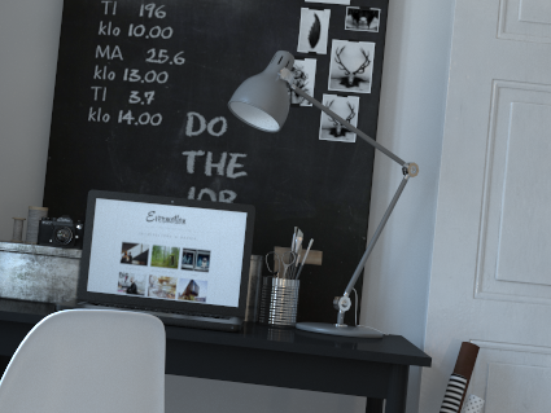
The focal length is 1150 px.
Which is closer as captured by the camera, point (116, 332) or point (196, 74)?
point (116, 332)

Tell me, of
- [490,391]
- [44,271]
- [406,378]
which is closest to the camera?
[406,378]

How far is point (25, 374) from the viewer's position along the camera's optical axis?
2061 mm

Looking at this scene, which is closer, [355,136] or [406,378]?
[406,378]

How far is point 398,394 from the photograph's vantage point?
2641 millimetres

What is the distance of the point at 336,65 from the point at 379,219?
1.52 ft

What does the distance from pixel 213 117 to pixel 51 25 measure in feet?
1.89

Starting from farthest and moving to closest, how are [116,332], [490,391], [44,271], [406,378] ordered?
[490,391] > [44,271] > [406,378] > [116,332]

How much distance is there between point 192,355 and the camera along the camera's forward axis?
2662mm

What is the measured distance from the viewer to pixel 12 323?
267cm

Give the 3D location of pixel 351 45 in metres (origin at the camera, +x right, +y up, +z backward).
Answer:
(0.22, 0.46, -3.36)

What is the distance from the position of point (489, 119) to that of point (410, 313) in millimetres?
600

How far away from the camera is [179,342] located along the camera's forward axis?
266 cm

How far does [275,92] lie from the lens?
9.43 feet

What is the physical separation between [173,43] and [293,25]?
354 millimetres

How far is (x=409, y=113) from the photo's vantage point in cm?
341

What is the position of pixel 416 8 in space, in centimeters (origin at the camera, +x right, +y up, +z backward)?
(41, 58, -342)

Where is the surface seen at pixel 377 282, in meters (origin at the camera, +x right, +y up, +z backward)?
(0.29, -0.22, -3.39)

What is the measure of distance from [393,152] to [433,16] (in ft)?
1.36

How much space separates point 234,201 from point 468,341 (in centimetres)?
76

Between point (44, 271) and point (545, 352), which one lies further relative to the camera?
point (545, 352)

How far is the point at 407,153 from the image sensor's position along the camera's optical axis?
3401mm

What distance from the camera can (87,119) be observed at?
3351mm
